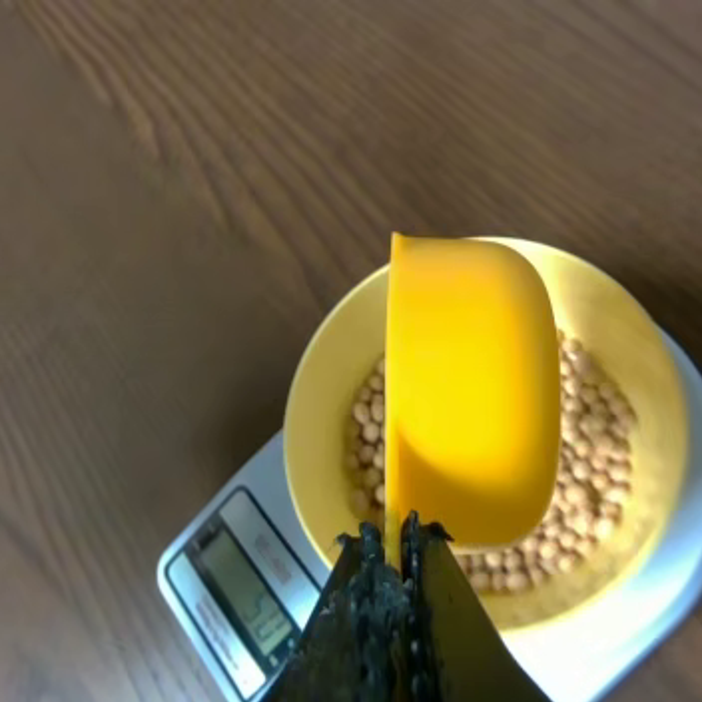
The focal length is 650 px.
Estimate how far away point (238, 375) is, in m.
0.32
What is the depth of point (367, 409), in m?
0.23
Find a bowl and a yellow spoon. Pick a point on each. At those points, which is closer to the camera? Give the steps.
Bowl: at (603, 318), depth ≈ 19.1 cm
Yellow spoon: at (473, 367), depth ≈ 10.3 cm
Comparison: 10.3 < 19.1
Answer: yellow spoon
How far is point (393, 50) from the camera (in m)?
0.35
